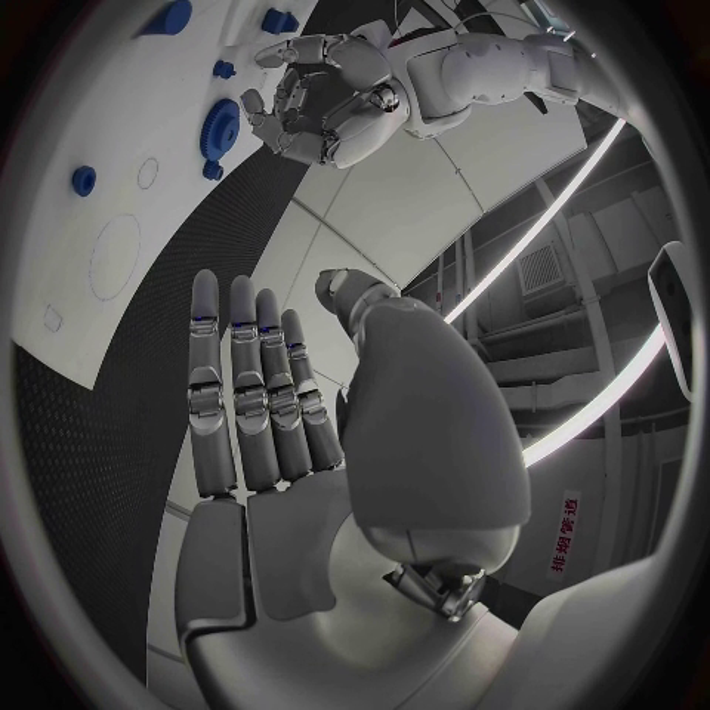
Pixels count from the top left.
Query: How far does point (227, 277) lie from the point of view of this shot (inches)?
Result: 20.5
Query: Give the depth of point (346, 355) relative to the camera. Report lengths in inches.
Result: 64.2
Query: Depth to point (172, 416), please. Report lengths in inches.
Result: 16.3
